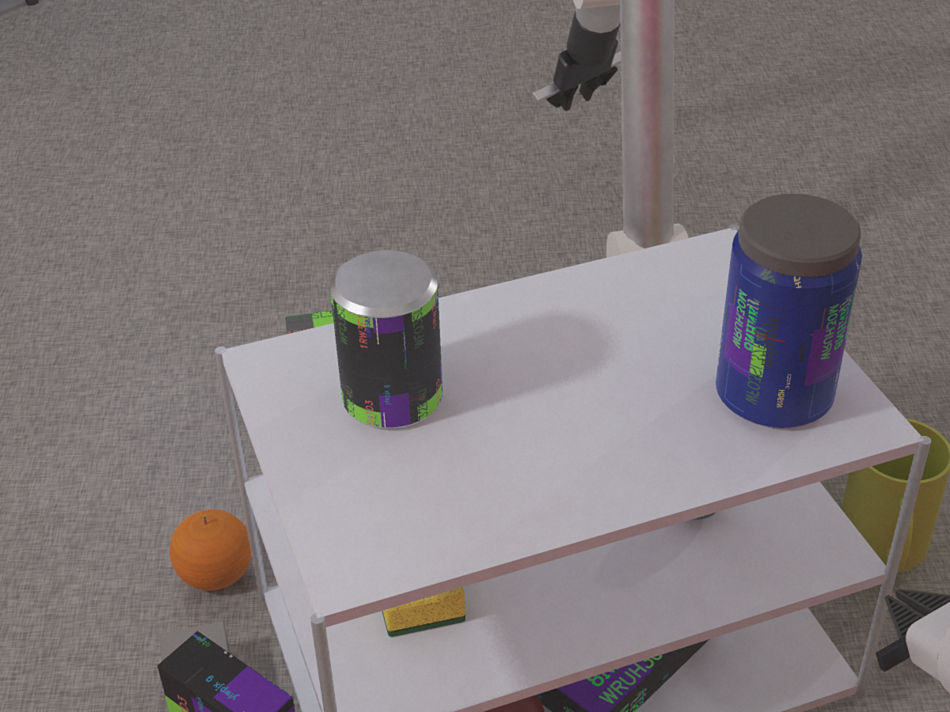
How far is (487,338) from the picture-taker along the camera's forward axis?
108.9cm

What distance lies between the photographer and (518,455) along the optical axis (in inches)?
38.98

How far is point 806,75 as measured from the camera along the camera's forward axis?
6.479ft

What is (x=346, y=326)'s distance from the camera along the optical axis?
96.0 centimetres

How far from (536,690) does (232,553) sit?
352 millimetres

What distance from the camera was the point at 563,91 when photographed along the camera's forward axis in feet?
5.512

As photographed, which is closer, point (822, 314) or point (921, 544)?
point (822, 314)

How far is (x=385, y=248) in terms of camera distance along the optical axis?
5.510ft

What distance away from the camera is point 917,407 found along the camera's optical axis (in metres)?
1.449

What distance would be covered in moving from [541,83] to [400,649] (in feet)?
3.672

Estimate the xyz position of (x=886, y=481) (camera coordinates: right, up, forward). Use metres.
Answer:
(0.353, -0.108, 1.215)

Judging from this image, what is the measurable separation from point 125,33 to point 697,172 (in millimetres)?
900

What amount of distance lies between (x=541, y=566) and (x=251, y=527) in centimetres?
26.6

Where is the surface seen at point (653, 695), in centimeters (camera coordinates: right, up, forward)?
(14.8, -28.1, 117.0)

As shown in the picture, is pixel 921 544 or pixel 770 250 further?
pixel 921 544

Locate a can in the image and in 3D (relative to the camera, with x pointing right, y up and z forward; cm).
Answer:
(388, 338), at (-5.9, 1.2, 95.4)

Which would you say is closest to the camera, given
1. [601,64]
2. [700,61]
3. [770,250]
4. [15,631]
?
[770,250]

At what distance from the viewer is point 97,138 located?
74.09 inches
